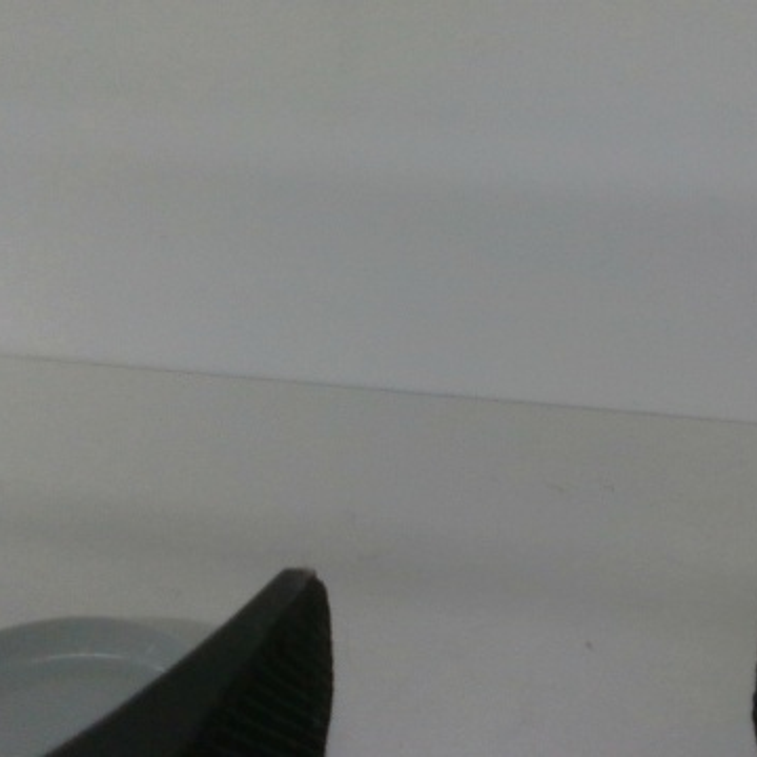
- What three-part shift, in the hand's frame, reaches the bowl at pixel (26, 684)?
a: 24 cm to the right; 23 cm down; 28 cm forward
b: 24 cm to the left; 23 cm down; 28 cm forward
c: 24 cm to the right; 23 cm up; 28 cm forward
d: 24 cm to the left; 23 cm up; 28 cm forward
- b: 24 cm to the left; 23 cm down; 28 cm forward
